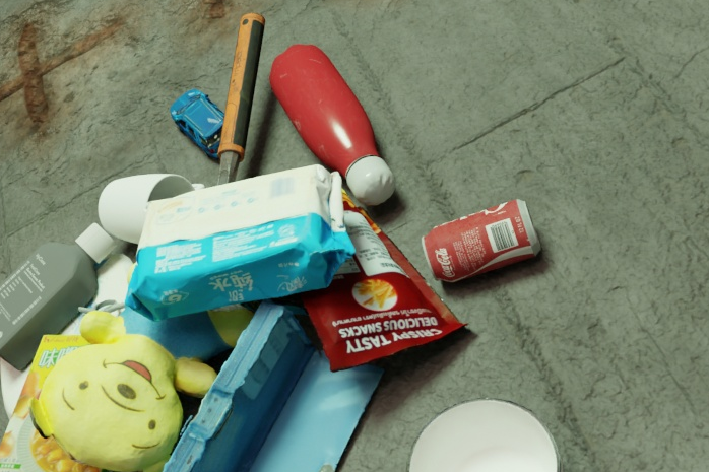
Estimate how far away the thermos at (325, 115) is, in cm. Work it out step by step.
Opposite edges: (285, 51), (385, 201)
Actual size across the view ≈ 19.1 cm
Apparent size = √((385 − 285)² + (201 − 51)²) = 180 px
Focal length ≈ 930 px
Depth = focal length × actual size / apparent size = 930 × 19.1 / 180 = 98.7 cm
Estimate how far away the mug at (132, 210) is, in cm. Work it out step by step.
Opposite edges: (110, 235), (177, 174)
Actual size across the view ≈ 10.2 cm
Apparent size = √((177 − 110)² + (235 − 174)²) = 91 px
Depth = focal length × actual size / apparent size = 930 × 10.2 / 91 = 104.2 cm
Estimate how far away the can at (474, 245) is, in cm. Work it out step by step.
Opposite edges: (427, 260), (534, 225)
Actual size across the view ≈ 10.1 cm
Apparent size = √((534 − 427)² + (260 − 225)²) = 113 px
Depth = focal length × actual size / apparent size = 930 × 10.1 / 113 = 83.1 cm
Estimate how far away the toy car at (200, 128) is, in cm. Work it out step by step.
Opposite edges: (169, 108), (218, 155)
Actual size across the view ≈ 8.1 cm
Apparent size = √((218 − 169)² + (155 − 108)²) = 68 px
Depth = focal length × actual size / apparent size = 930 × 8.1 / 68 = 110.8 cm
